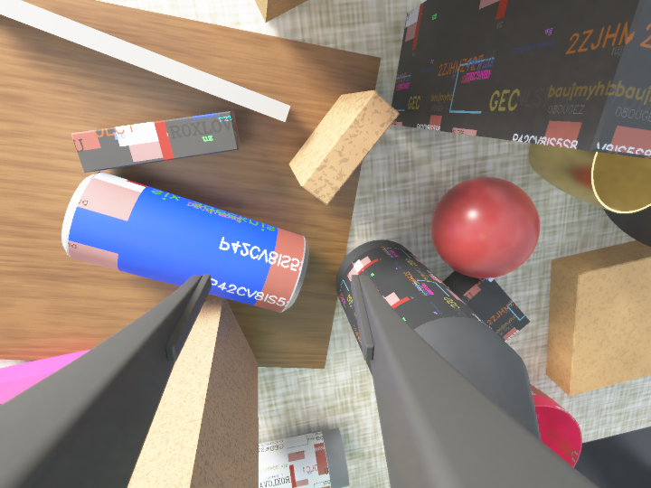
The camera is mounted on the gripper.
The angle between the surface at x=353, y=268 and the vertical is 0 deg.
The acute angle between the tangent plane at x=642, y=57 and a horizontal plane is 0 deg.
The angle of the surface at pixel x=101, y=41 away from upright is 90 deg.
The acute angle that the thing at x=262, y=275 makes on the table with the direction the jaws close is 20 deg.
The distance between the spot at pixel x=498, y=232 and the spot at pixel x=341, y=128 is 12 centimeters.
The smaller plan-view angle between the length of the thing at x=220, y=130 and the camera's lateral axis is 8 deg.
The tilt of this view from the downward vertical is 21 deg.
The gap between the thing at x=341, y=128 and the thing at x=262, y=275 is 3 centimeters.
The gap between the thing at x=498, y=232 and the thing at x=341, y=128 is 8 centimeters.
